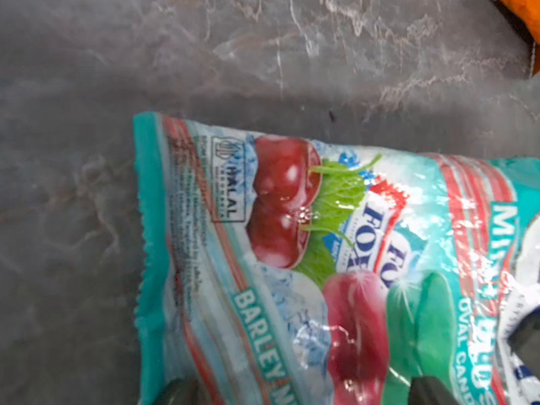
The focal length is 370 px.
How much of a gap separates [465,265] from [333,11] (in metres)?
0.096

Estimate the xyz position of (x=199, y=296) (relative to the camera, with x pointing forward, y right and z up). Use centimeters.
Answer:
(9.5, -1.7, -2.2)

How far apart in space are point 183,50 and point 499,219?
11.2cm

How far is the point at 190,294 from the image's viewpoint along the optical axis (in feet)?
0.311

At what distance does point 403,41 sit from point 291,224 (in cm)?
10.3

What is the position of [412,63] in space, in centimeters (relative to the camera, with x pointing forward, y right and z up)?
(15.6, 6.2, 5.7)

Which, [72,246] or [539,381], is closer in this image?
[72,246]

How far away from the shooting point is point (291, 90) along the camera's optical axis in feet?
0.413

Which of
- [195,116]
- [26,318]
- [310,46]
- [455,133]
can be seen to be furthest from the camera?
[455,133]

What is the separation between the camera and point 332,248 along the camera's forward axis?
0.337 ft

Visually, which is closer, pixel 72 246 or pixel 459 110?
pixel 72 246

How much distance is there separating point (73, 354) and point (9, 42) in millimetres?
70

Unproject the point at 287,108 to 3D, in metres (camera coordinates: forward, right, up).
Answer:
(0.125, 0.006, 0.030)

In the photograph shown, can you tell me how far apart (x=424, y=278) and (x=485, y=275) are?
0.024 meters

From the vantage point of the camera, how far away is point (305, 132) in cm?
12.8

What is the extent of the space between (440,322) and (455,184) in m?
0.041

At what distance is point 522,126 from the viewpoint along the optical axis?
0.199 m

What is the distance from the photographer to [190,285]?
0.311 feet

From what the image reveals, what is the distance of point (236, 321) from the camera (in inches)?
3.76

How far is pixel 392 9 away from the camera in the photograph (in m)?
0.151

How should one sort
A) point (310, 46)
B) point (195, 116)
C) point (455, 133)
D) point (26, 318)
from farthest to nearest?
point (455, 133)
point (310, 46)
point (195, 116)
point (26, 318)

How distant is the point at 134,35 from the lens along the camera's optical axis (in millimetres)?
102

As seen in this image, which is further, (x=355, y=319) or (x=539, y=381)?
(x=539, y=381)
